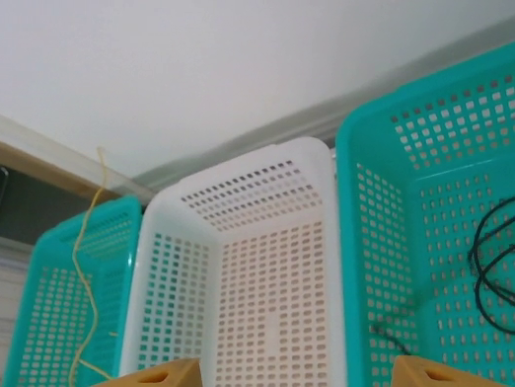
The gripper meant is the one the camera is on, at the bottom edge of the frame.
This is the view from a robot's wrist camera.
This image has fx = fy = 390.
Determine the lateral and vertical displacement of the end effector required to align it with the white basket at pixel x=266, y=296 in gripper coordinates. left: 1 in, down: 8 in
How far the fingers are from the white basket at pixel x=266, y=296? 15 in
